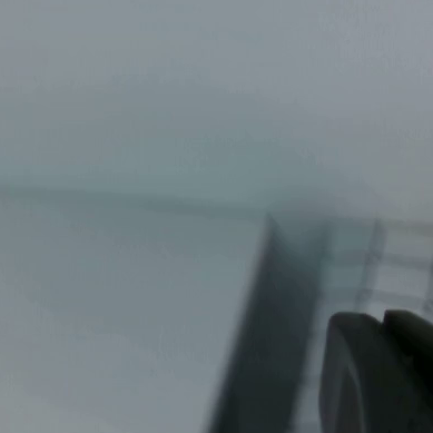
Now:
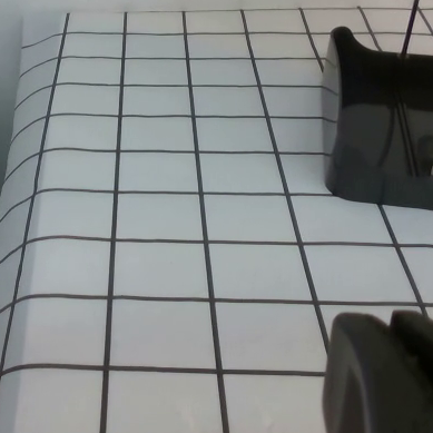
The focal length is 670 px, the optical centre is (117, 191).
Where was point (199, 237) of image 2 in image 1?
out of view
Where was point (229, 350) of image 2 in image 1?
out of view
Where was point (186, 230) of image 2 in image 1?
out of view
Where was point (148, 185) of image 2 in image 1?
out of view
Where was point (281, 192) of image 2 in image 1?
out of view
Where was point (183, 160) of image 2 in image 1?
out of view
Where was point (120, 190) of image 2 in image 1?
out of view
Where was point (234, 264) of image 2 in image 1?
out of view
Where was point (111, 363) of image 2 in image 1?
out of view
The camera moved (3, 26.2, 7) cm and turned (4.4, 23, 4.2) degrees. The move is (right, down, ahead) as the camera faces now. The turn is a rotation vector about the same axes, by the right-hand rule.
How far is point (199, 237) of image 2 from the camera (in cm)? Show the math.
In image 1: out of view, so can't triangulate
Depth by eye ≈ 37.3 cm
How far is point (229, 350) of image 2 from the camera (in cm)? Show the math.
In image 1: out of view, so can't triangulate
Depth by eye ≈ 31.9 cm
